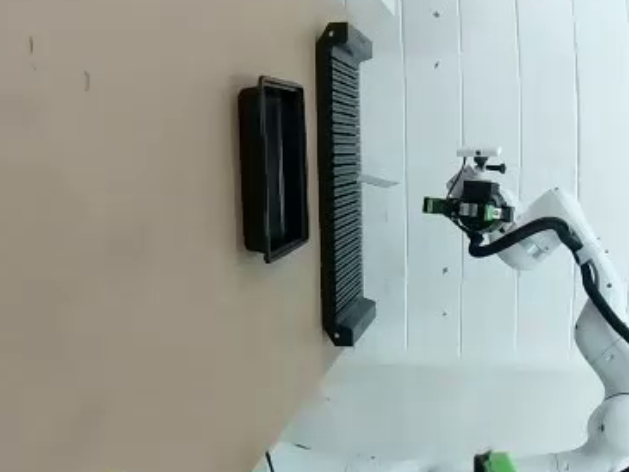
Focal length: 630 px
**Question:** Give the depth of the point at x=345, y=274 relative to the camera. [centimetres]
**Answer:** About 96.2 centimetres.

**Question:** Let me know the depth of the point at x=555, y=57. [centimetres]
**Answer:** About 189.7 centimetres.

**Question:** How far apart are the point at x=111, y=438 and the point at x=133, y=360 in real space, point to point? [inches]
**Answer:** About 2.3 inches.

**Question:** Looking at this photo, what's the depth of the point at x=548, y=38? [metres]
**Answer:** About 1.896 metres.

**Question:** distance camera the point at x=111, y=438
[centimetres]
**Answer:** About 40.4 centimetres.

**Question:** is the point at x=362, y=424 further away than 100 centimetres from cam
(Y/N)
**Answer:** Y.

